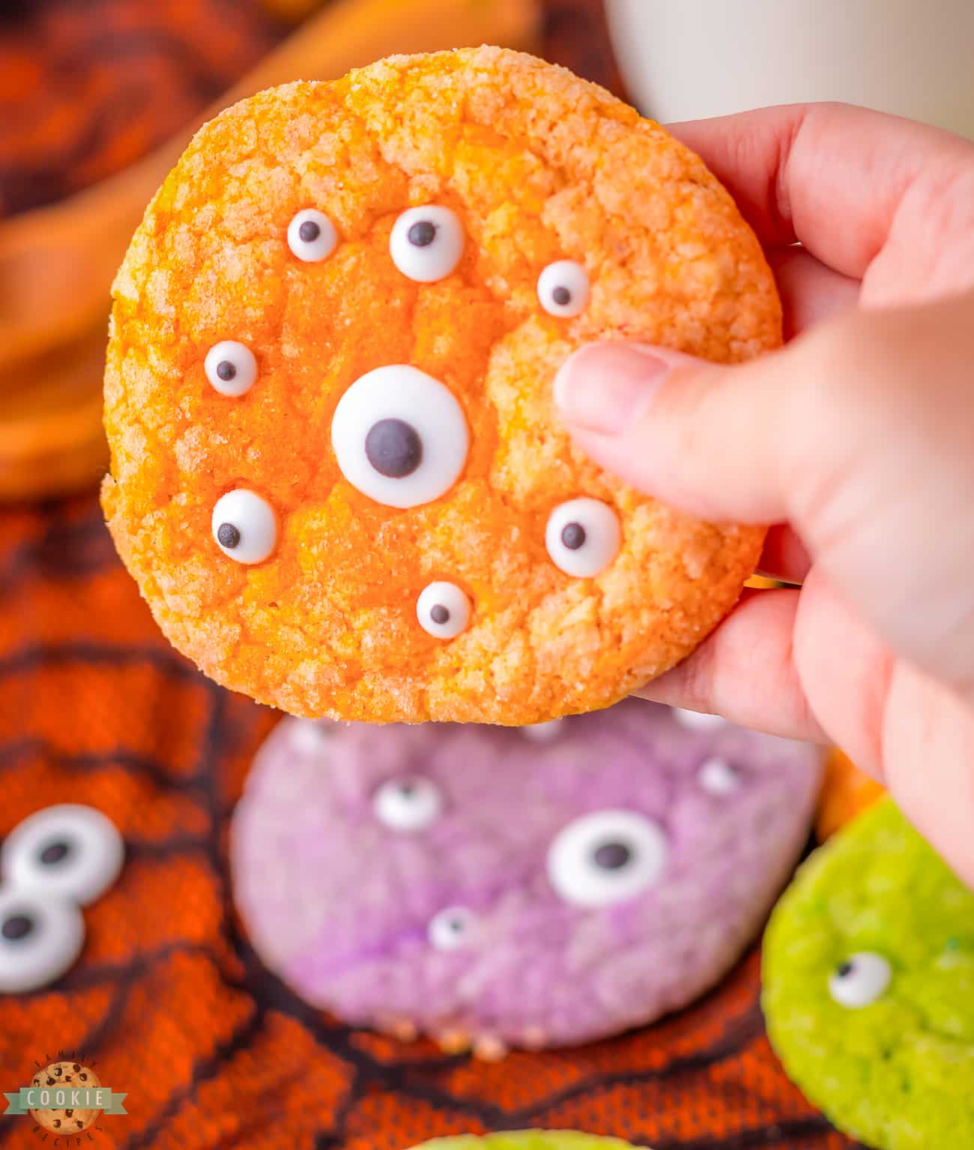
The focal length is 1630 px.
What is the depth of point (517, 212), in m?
0.17
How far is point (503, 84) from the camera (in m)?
0.17
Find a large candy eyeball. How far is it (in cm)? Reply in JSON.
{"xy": [399, 436], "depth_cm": 16.9}
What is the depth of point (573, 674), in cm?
17.6
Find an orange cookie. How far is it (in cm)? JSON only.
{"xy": [420, 392], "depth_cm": 17.2}
